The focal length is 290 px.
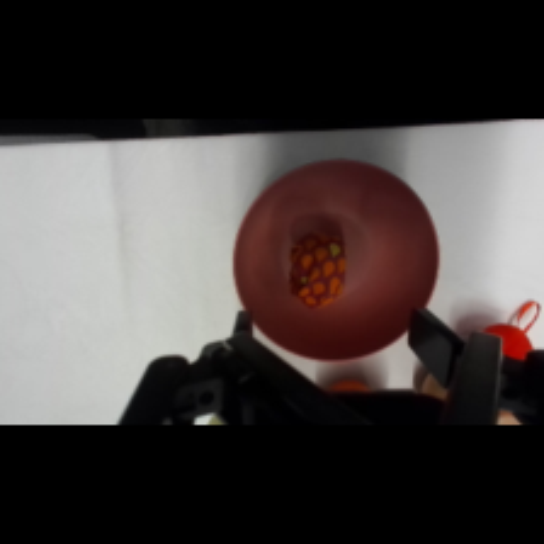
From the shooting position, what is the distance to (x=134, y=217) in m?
0.311

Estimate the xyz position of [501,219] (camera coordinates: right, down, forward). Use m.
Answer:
(0.229, -0.056, 0.294)

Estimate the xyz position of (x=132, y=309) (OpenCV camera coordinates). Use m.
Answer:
(-0.158, 0.038, 0.329)

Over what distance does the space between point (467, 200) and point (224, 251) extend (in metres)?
0.251

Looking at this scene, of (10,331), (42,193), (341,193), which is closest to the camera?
(341,193)

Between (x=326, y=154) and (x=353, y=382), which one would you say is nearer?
(x=326, y=154)

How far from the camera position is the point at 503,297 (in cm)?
30.7

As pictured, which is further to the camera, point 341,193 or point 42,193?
point 42,193

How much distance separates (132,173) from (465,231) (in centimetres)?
34.5

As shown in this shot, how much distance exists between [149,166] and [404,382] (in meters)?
0.359

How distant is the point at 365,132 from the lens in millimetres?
286

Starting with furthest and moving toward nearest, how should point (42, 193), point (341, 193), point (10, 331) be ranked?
point (10, 331)
point (42, 193)
point (341, 193)

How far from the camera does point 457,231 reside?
0.979ft

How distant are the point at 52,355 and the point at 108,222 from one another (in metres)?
0.174

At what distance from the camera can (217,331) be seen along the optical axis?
329 millimetres

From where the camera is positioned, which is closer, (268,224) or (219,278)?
(268,224)

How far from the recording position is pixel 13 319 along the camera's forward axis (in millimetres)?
337

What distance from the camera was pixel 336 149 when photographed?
0.951 ft

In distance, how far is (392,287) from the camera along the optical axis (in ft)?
0.952

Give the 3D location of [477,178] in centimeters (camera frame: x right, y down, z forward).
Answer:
(20.1, -9.6, 28.9)

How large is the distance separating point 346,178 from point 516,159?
17.4cm

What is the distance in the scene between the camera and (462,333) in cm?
31.5

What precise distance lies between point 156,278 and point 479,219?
0.341m
